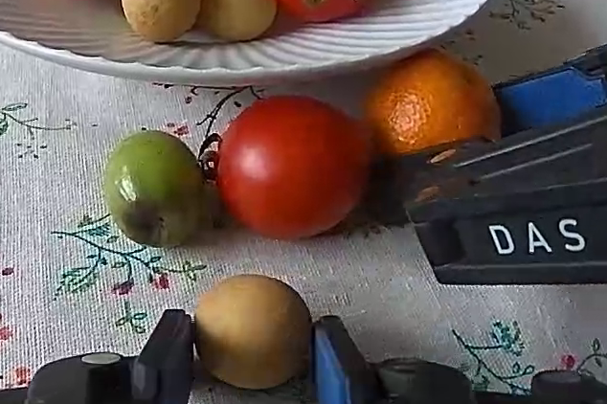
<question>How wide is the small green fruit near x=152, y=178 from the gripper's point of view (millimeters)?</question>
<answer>About 26 mm.</answer>
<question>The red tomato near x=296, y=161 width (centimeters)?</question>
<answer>About 3.9 cm.</answer>
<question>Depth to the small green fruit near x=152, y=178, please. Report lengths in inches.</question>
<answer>About 7.1 in.</answer>
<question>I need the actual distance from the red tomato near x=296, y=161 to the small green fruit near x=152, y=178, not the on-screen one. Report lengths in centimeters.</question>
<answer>About 3.6 cm.</answer>
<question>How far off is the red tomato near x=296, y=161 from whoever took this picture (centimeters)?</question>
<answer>About 17.7 cm.</answer>
